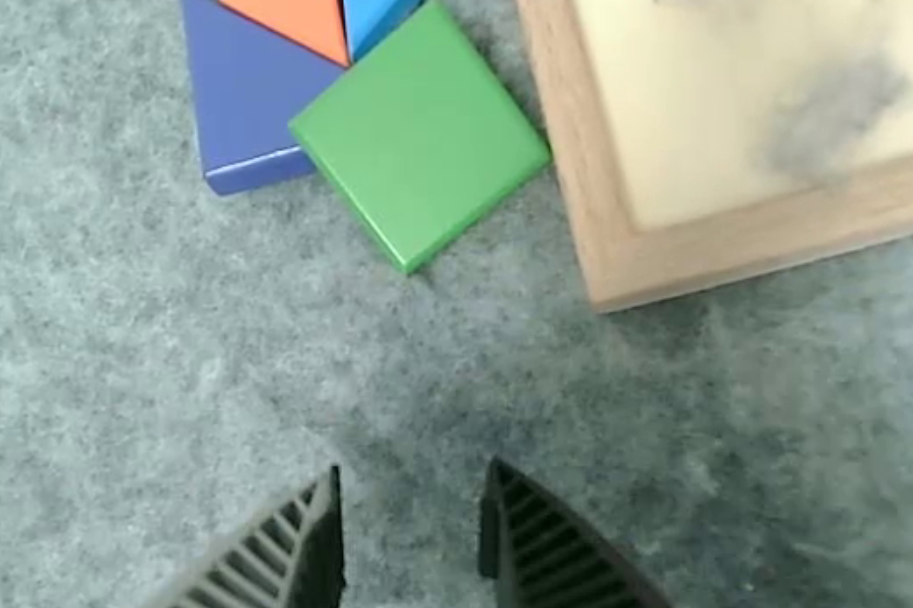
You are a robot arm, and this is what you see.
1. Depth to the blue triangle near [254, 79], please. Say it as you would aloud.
one hundred sixty millimetres
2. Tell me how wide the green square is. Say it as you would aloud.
thirty-four millimetres
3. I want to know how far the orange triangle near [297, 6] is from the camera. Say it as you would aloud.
one hundred sixty-one millimetres
